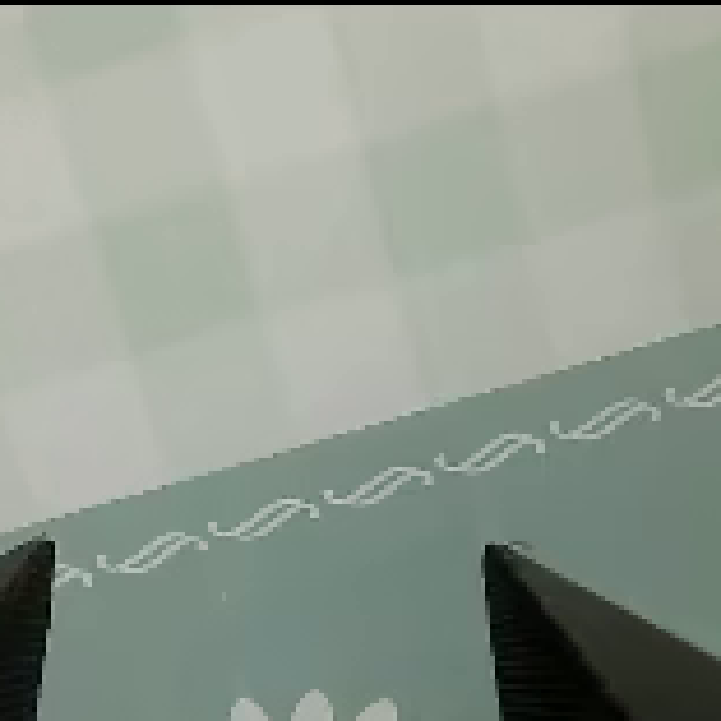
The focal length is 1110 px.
**Question:** Find the real distance, not the image one, between the point at column 316, row 672 and the point at column 455, row 473. Report lengths in inches. Roughly is fine. Reply in plain English.
**Answer:** Measured point to point, the point at column 316, row 672 and the point at column 455, row 473 are 3 inches apart.

**Question:** Find the real distance, not the image one, between the point at column 455, row 298 and the point at column 136, row 279. Report lengths in inches. Roughly is fine. Reply in plain English.
**Answer:** Measured point to point, the point at column 455, row 298 and the point at column 136, row 279 are 4 inches apart.

**Question:** Find the real distance, not the image one, between the point at column 681, row 71 and the point at column 127, row 242. Report lengths in inches. Roughly is fine. Reply in plain English.
**Answer:** Measured point to point, the point at column 681, row 71 and the point at column 127, row 242 are 6 inches apart.

**Question:** Let me know the depth of the point at column 681, row 71. Report lengths in inches. Roughly is fine. Reply in plain English.
**Answer:** The point at column 681, row 71 sits 13 inches from the camera.

**Question:** What distance is the point at column 316, row 672 from the camera at? Report lengths in inches. Roughly is fine. Reply in plain English.
**Answer:** The z-distance from the camera to the point at column 316, row 672 is 13 inches.

**Question:** In this picture, how far from the camera is the point at column 127, row 242? Report lengths in inches. Roughly is fine. Reply in plain English.
**Answer:** The point at column 127, row 242 appears at a camera distance of 12 inches.

